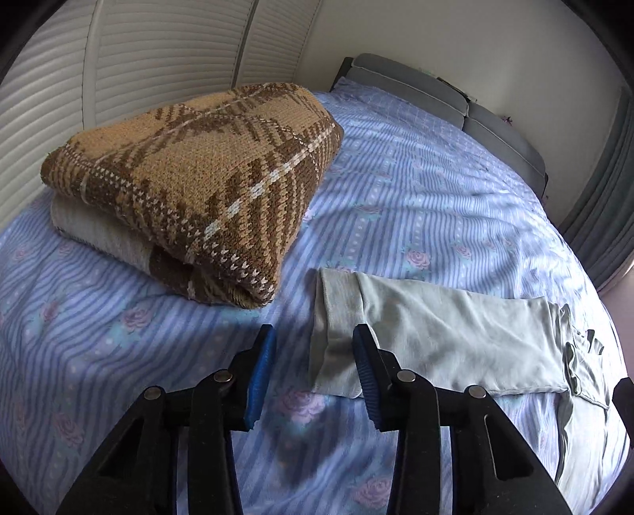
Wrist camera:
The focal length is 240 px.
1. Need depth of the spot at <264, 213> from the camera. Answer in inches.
4.2 in
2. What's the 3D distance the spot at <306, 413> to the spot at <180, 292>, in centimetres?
8.8 cm
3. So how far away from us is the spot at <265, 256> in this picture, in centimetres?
10.4 cm
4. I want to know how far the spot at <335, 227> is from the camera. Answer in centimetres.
18.7 cm
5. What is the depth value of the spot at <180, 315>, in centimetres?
11.2 cm
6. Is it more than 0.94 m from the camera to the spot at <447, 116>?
Yes
